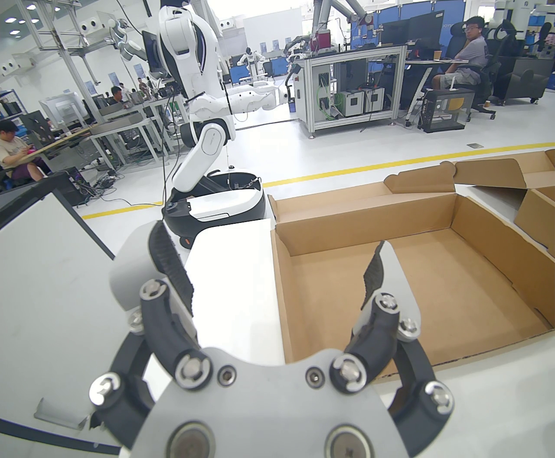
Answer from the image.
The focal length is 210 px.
Relative to the camera, the spot at (x=398, y=48) sits at a depth of 89.6 inches.
The spot at (x=283, y=337) sits 8.0 inches from the camera.
In camera coordinates, the spot at (x=73, y=114) has a depth of 120.0 inches.
Measured point to point, the spot at (x=278, y=123) and the spot at (x=398, y=48) are 76.2 inches apart.
The spot at (x=331, y=307) appears at a camera distance of 11.2 inches.
